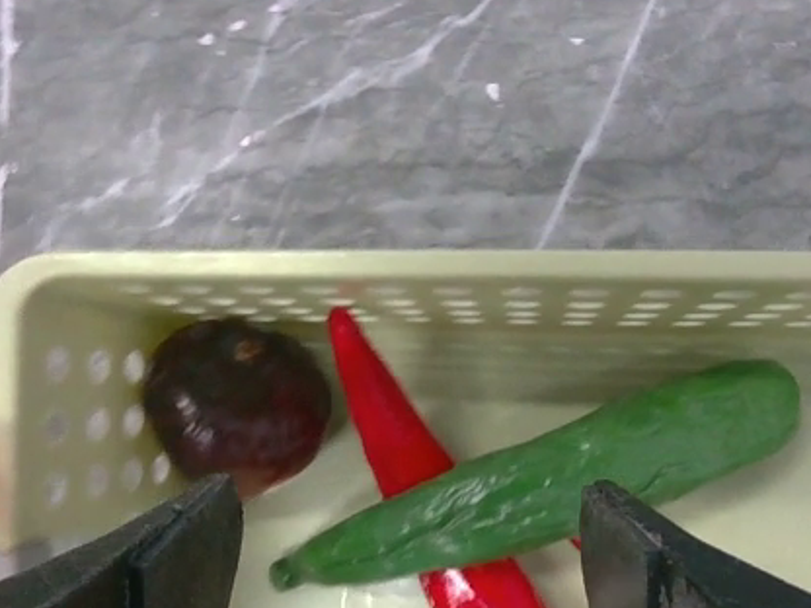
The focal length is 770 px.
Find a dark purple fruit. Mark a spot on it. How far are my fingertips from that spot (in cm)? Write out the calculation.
Where the fingertips would meet: pixel (423, 488), depth ≈ 14.9 cm
Dark purple fruit: pixel (236, 392), depth ≈ 19.8 cm
Ahead = object depth - fingertip depth = 19.8 - 14.9 = 4.9 cm
Right of the fingertips ≈ -4.9 cm
Down from the fingertips ≈ -1.9 cm
Distance = √(ahead² + right² + down²) = √(4.9² + (-4.9)² + (-1.9)²) = 7.2 cm
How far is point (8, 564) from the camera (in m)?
0.165
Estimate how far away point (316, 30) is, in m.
0.239
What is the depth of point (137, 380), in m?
0.207
